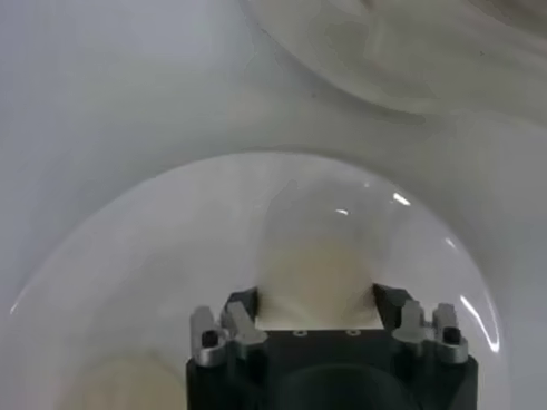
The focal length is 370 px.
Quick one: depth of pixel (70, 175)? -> 0.228 meters
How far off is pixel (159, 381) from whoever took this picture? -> 0.225 meters
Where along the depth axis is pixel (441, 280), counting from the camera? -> 0.230 meters
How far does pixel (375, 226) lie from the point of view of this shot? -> 0.227 meters
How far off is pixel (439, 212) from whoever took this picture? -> 0.245 meters
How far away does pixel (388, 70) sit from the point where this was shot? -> 0.236 meters
